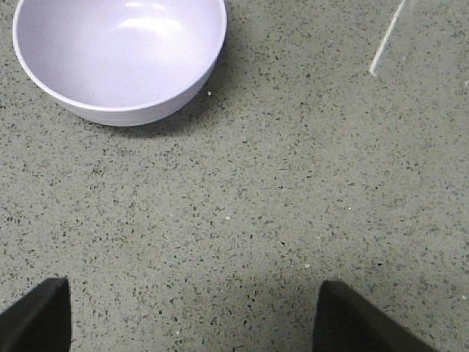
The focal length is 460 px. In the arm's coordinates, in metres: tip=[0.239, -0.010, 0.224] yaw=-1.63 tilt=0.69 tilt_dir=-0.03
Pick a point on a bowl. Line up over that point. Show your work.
Bowl: at (121, 56)
Spot straight below the gripper: (198, 333)
Gap right in the picture ≈ -0.059 m
Gap up in the picture ≈ 0.196 m
Picture right, in the arm's axes = (cos(yaw), sin(yaw)) = (cos(-1.63), sin(-1.63)) = (-0.059, -0.998)
Picture up, in the arm's axes = (-sin(yaw), cos(yaw)) = (0.998, -0.059)
Move = gap right × picture right + gap up × picture up = -0.059 × (-0.059, -0.998) + 0.196 × (0.998, -0.059) = (0.199, 0.047) m
Goal = tip + move = (0.239, -0.010) + (0.199, 0.047) = (0.438, 0.037) m
Distance to move = √(0.199² + 0.047²) = 0.204 m
Lined up to begin with (within 0.02 m)? 0.204 ≥ 0.02, so no
